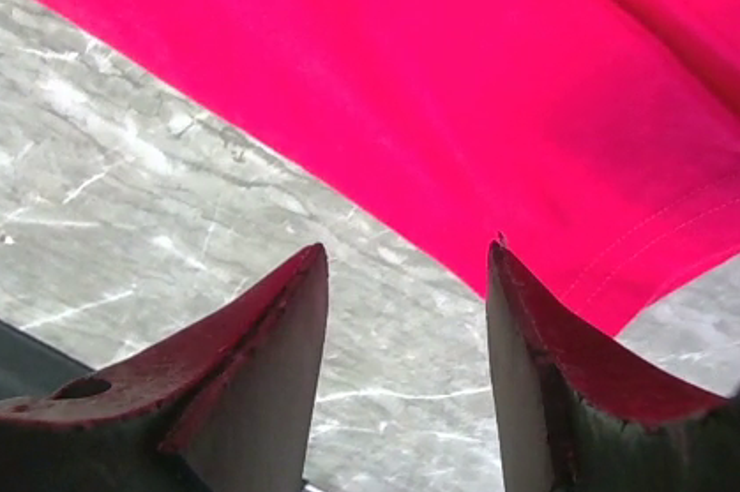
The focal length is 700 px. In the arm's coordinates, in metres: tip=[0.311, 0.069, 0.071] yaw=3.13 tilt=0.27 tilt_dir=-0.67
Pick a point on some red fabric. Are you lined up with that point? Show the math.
Red fabric: pixel (601, 11)
Where the gripper would land: (452, 122)
Gap right in the image ≈ 0.034 m
Gap up in the image ≈ 0.037 m
Image right, in the arm's axes = (cos(yaw), sin(yaw)) = (cos(3.13), sin(3.13)) = (-1.000, 0.012)
Image up, in the arm's axes = (-sin(yaw), cos(yaw)) = (-0.012, -1.000)
Move = gap right × image right + gap up × image up = 0.034 × (-1.000, 0.012) + 0.037 × (-0.012, -1.000) = (-0.034, -0.037) m
Target = tip + move = (0.311, 0.069) + (-0.034, -0.037) = (0.277, 0.032) m
Distance to move = √((-0.034)² + (-0.037)²) = 0.050 m
Lined up (within 0.02 m)? 0.050 ≥ 0.02, so no
